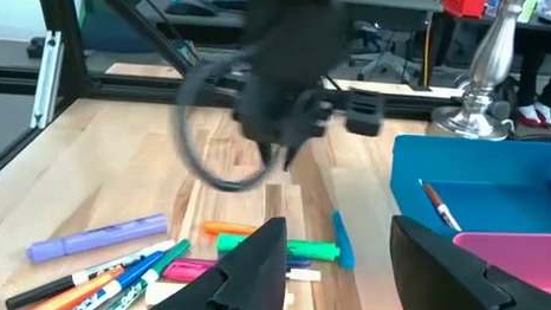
Tell me how far the end effector's fingertips are from the purple marker seen at [150, 225]. Approx. 12.8in.
Compute the distance between the fingertips and the teal marker seen at [131, 294]. Approx. 11.0in.
